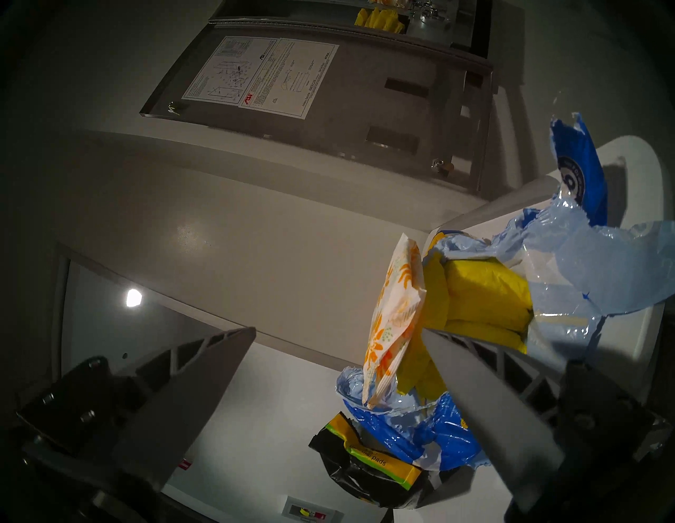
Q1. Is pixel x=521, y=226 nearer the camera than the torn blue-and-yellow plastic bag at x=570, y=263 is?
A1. no

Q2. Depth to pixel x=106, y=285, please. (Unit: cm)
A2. 183.0 centimetres

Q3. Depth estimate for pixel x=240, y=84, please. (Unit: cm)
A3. 45.8 centimetres

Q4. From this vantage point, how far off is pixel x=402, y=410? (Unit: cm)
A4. 20.2 centimetres

